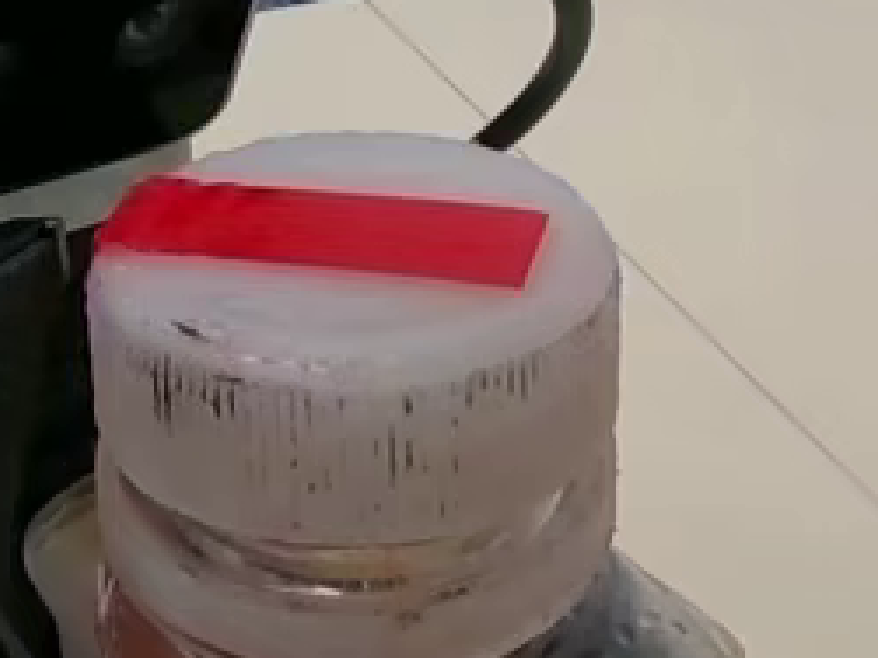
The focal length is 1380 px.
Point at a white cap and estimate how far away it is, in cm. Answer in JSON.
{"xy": [288, 407], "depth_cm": 8.0}
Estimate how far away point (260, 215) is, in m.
0.10
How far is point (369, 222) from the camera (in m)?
0.09
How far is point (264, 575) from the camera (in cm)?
8.4
